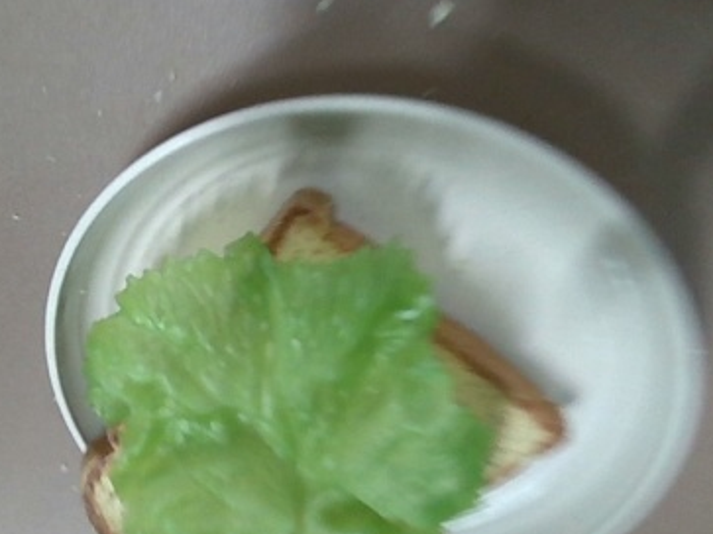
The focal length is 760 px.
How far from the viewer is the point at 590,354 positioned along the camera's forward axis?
0.803 feet

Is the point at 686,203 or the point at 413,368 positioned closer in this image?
the point at 413,368

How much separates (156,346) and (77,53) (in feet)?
0.287

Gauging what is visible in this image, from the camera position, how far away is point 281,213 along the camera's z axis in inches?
8.62

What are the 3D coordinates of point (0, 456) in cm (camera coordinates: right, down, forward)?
(-15.1, 8.0, 30.7)

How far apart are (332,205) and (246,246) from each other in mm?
31

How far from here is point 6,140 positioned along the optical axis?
232 millimetres

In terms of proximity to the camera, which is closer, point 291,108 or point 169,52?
point 291,108

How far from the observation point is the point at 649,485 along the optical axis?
242 millimetres

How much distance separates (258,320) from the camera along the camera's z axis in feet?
0.648

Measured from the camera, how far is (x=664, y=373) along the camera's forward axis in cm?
22.8

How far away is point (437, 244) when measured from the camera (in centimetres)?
23.0

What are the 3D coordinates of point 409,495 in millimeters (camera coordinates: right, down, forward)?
(14, 61, 199)

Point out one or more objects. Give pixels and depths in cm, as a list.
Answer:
- plate (596,273): 22.7 cm
- toast (513,411): 24.0 cm
- lettuce (279,411): 19.8 cm

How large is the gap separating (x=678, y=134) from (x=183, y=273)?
13.8 cm

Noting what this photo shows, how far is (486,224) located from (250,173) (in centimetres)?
7.0

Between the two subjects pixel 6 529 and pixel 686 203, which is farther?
pixel 6 529

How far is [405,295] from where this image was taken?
198 mm
